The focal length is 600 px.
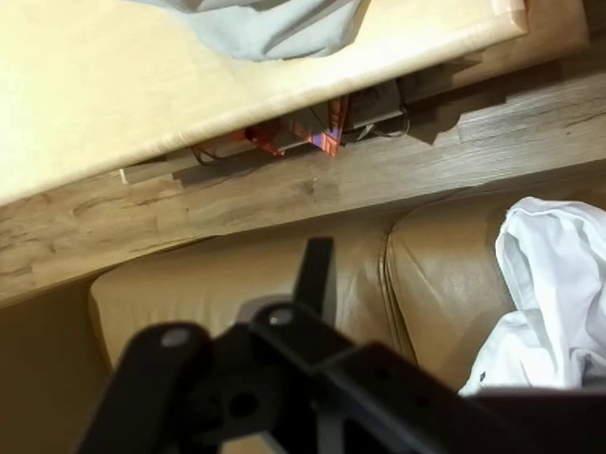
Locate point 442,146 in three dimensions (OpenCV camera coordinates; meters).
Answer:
(0.263, -0.153, 1.096)

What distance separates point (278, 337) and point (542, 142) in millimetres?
982

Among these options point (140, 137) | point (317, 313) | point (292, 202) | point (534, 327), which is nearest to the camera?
point (317, 313)

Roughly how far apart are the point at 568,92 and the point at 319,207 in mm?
566

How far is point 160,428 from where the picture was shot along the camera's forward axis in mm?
91

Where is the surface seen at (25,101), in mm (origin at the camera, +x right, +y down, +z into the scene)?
(-424, -197, 992)

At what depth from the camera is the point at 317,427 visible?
0.333 feet

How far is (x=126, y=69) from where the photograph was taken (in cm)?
84.7

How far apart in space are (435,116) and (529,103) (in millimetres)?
179

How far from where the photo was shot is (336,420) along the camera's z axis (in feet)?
0.312

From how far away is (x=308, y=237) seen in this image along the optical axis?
77.4cm

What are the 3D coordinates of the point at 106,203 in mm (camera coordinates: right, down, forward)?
(-533, -66, 1741)

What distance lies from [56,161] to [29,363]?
0.302m

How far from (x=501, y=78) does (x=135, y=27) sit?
0.596 meters

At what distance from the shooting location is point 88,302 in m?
1.031

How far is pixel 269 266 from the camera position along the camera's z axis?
79.2 cm

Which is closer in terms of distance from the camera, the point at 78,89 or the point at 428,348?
the point at 428,348

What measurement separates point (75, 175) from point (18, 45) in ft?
0.714

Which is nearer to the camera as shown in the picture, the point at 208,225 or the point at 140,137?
the point at 140,137

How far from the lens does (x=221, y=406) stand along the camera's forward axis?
0.386 feet

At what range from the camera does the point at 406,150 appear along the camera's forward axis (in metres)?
1.143

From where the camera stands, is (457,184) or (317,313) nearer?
(317,313)

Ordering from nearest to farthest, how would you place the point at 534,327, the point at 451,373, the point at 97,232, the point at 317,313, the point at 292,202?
1. the point at 317,313
2. the point at 534,327
3. the point at 451,373
4. the point at 292,202
5. the point at 97,232
